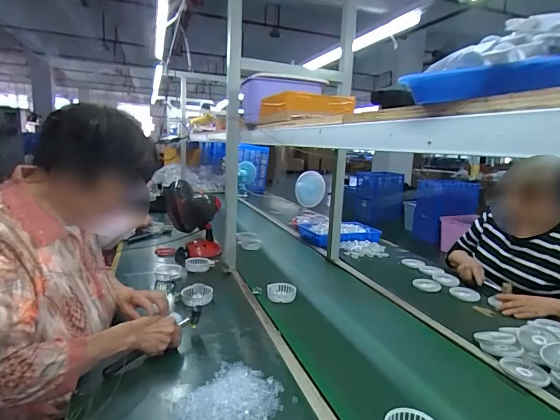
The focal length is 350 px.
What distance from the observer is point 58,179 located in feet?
2.592

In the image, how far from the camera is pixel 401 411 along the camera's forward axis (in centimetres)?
62.4

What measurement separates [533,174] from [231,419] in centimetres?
126.4

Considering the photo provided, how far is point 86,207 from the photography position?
0.793m

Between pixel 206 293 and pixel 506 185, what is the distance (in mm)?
1179

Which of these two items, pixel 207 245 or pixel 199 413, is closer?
pixel 199 413

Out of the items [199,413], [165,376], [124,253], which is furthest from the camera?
[124,253]

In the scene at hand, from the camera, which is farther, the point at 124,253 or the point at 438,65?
the point at 124,253

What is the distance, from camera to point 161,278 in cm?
123.2

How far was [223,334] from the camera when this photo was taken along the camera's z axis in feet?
2.946

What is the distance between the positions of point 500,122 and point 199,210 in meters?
1.256

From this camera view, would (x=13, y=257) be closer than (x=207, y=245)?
Yes

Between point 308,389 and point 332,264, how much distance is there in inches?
36.12

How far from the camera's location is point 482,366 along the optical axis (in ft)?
2.716

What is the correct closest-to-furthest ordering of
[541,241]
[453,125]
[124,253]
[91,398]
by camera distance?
1. [453,125]
2. [91,398]
3. [541,241]
4. [124,253]

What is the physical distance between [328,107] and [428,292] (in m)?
0.767

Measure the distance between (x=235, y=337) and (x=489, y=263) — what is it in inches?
42.66

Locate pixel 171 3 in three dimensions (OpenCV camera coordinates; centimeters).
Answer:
(-45.5, -86.3, 148.0)

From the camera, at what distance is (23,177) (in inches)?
30.10

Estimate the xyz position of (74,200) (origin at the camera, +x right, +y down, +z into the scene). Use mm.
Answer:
(-454, -22, 784)

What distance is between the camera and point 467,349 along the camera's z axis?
0.880 metres

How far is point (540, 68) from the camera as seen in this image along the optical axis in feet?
1.052

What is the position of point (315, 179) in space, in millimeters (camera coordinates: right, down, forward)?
(240, -204, 2397)
